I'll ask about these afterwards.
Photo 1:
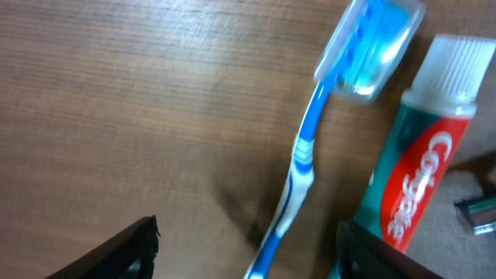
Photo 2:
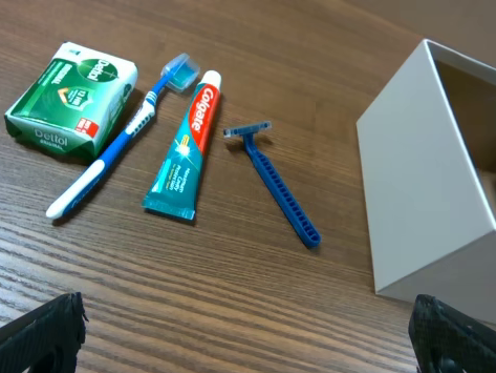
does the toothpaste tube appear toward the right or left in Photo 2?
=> Left
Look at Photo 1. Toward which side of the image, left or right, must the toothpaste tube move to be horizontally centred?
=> Left
